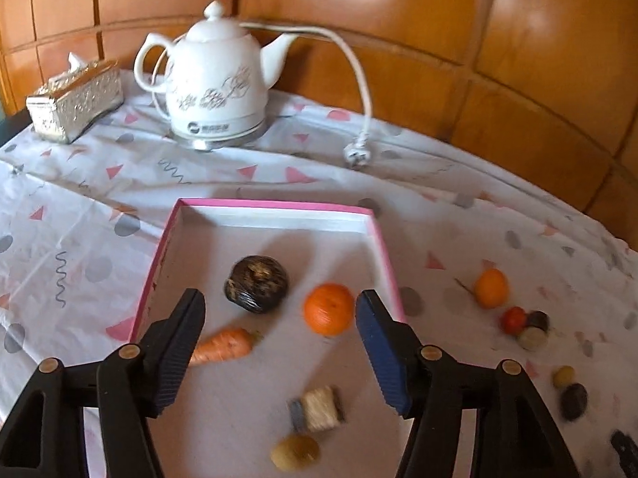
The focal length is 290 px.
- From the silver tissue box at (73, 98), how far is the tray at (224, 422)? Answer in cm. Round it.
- 51 cm
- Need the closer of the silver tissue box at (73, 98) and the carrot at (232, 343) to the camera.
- The carrot
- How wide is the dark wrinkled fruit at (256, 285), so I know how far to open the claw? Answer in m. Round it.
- 0.04 m
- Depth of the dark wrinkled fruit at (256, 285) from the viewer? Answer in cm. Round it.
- 21 cm
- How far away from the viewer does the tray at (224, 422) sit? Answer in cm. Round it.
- 16 cm
